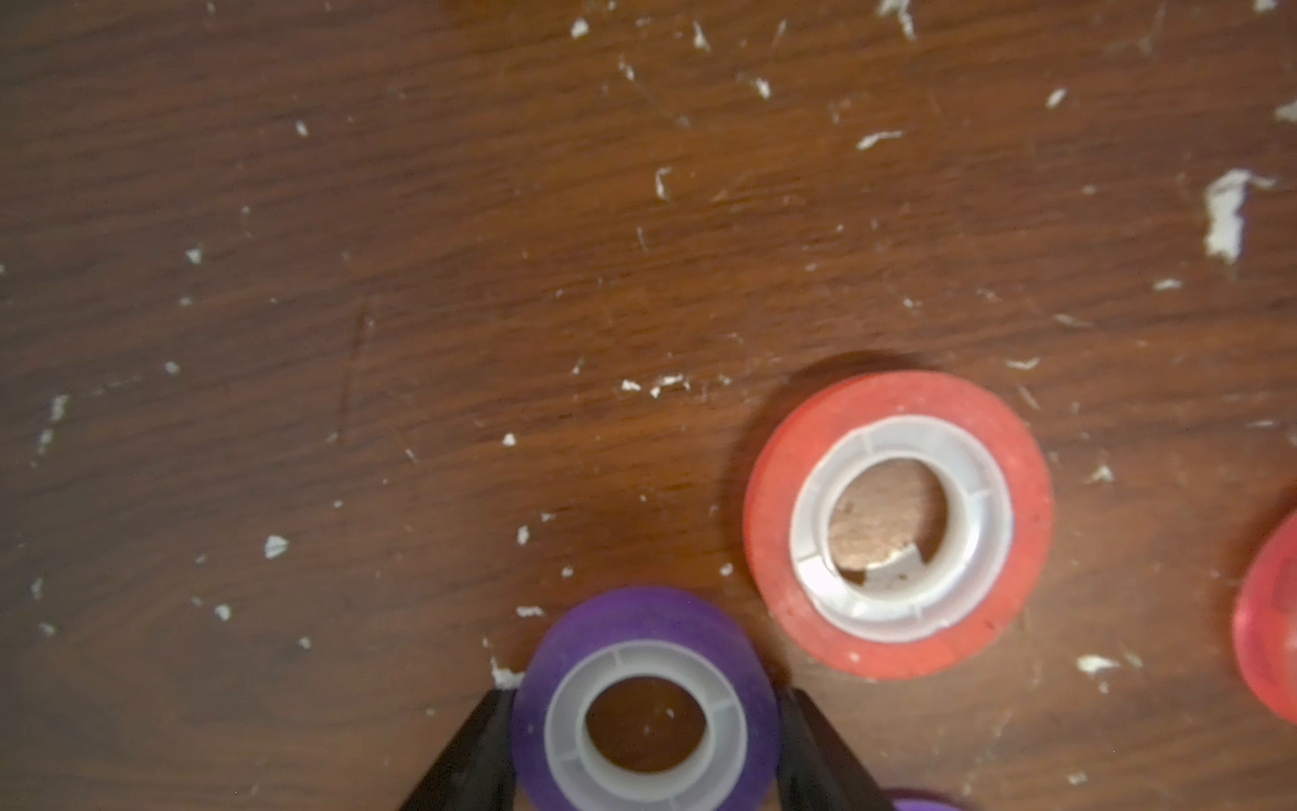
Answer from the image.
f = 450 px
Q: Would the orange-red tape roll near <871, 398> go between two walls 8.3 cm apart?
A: Yes
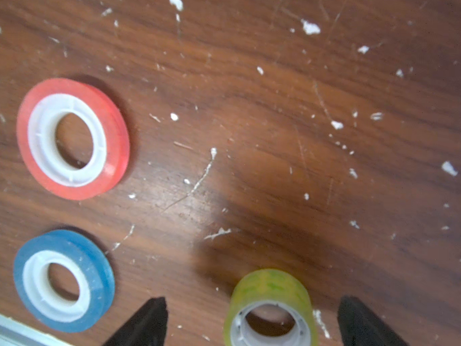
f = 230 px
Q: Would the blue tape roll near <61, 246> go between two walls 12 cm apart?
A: Yes
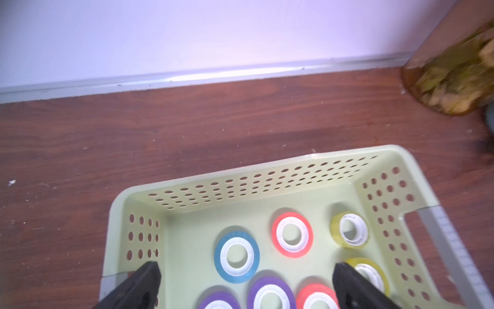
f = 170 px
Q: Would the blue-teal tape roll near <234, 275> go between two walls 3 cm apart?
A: No
